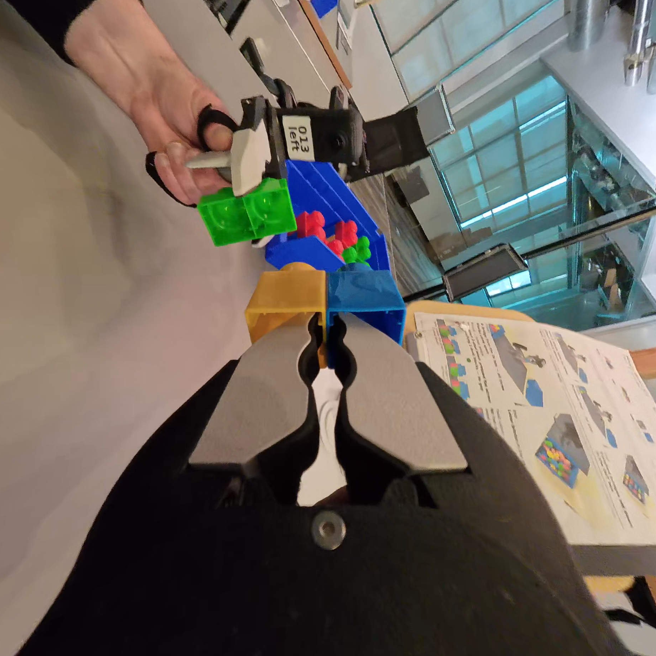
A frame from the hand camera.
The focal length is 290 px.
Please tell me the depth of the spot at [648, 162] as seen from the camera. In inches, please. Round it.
Looks like 101 in.
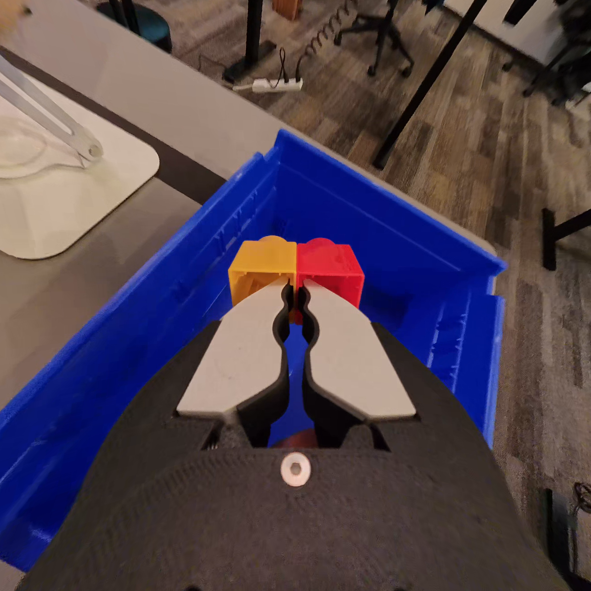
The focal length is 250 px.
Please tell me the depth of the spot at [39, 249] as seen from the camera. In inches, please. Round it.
Looks like 8 in.
